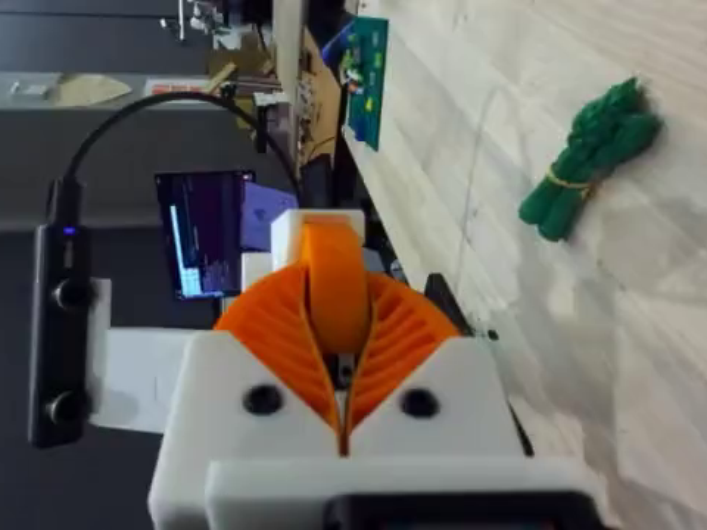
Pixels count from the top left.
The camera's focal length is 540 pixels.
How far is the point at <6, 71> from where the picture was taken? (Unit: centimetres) about 382.8 cm
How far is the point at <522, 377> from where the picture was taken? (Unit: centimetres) about 39.2 cm
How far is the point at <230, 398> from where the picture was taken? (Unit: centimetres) about 13.7 cm
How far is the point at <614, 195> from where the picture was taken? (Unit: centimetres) about 29.4 cm
